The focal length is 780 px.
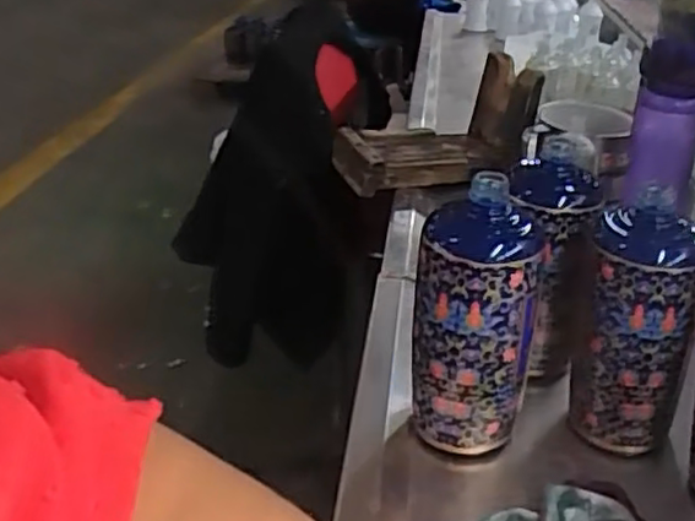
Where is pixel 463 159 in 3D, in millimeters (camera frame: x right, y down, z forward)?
(143, -123, 948)

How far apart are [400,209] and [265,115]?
0.549 m

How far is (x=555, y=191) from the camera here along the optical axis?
1.840ft

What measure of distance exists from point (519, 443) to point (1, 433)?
1.196 feet

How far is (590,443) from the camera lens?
0.552 m

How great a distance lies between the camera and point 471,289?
19.17 inches

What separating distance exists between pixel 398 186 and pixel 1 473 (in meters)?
0.675

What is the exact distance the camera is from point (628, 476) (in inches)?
21.63

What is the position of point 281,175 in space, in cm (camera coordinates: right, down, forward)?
(-10.9, -15.1, 139.9)

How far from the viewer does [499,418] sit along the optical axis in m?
0.538

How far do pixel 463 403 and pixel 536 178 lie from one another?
0.174 m

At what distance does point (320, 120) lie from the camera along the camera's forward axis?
1.310 meters

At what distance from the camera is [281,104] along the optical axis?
136.3 cm

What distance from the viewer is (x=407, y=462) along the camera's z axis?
0.567m

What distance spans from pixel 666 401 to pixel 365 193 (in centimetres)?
47.2

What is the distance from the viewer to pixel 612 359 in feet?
1.692

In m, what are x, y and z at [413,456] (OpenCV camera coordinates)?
(0.049, 0.133, 0.567)

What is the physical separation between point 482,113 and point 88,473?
0.782m
